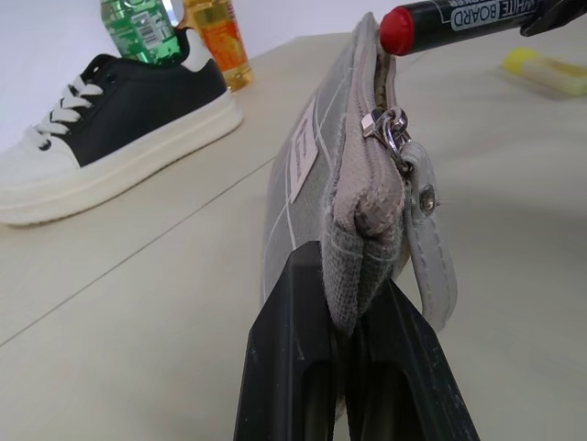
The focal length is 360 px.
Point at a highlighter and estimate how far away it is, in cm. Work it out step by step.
Pixel: (546, 73)
Endpoints: (542, 84), (551, 58)
Apparent size = sqrt((551 - 542)^2 + (84 - 58)^2) = 28 px
Physical size: about 2.4 cm
Distance = focal length * physical size / apparent size = 360 * 2.4 / 28 = 30.9 cm
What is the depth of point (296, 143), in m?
0.161
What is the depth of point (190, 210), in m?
0.289
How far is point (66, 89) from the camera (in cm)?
34.3
